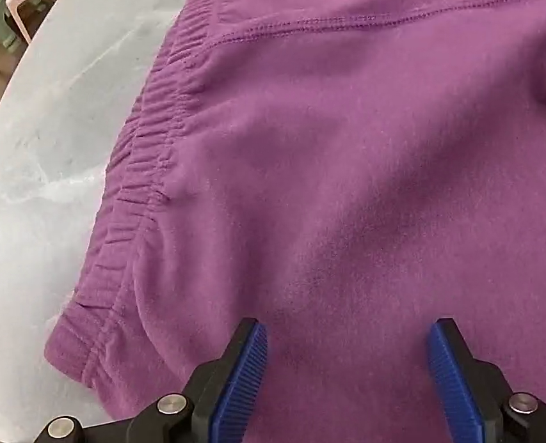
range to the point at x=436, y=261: 0.115 metres
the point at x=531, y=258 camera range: 0.104 metres
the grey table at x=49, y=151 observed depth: 0.234 metres
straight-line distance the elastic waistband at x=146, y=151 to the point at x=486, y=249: 0.140 metres
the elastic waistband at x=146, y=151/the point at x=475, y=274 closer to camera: the point at x=475, y=274
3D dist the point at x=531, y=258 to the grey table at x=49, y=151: 0.274 metres
